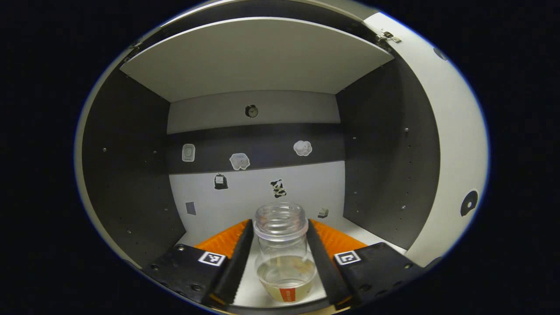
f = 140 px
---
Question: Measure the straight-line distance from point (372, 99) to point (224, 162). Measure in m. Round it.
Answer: 0.37

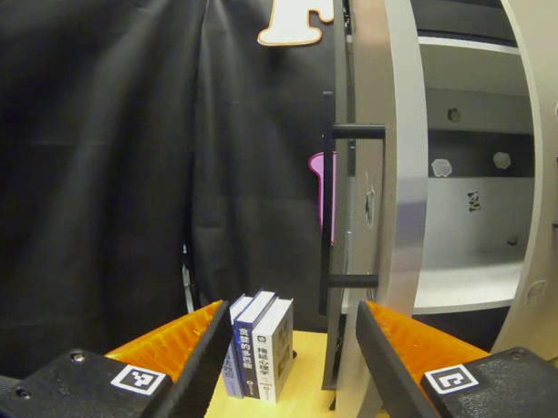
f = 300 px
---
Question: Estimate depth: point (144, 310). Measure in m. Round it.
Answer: 0.56

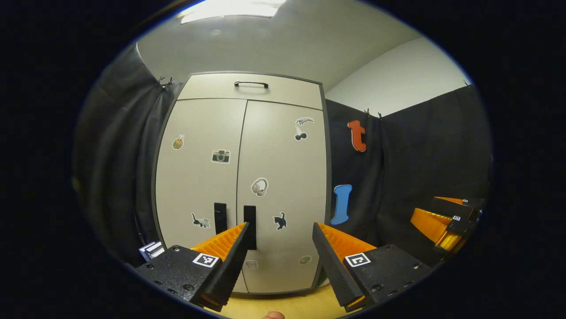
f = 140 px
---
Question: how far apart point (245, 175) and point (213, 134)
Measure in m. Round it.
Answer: 0.15

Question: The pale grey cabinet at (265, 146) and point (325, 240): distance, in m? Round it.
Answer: 0.30

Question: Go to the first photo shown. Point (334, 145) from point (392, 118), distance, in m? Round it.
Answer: 0.18

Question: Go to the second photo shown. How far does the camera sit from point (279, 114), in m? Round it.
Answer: 0.72

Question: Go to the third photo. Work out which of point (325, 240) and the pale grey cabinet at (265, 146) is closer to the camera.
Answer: point (325, 240)

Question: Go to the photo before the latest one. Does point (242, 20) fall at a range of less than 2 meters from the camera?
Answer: yes

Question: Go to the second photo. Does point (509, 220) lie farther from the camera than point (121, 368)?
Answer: yes

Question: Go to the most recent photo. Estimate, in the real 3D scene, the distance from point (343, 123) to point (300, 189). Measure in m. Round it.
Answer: 0.75

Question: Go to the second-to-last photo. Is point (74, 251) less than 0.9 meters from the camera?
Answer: yes

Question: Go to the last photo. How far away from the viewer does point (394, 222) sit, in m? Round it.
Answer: 0.65

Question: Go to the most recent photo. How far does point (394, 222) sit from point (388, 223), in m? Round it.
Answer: 0.05

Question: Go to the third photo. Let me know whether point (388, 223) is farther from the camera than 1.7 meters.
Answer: no

